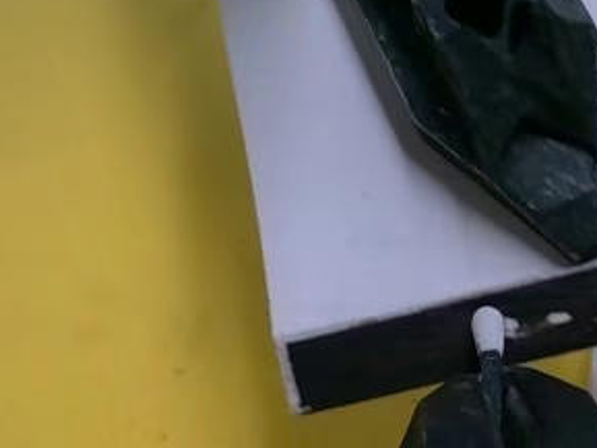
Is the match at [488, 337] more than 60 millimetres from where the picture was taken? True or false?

true

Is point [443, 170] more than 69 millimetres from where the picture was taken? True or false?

true

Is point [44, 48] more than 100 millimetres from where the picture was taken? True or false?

true

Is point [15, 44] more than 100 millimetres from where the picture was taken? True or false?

true

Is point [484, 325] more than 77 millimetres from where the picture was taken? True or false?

true

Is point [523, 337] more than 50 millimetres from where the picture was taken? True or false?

true

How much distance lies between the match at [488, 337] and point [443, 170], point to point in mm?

24 millimetres

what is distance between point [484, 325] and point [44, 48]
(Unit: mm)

164 millimetres

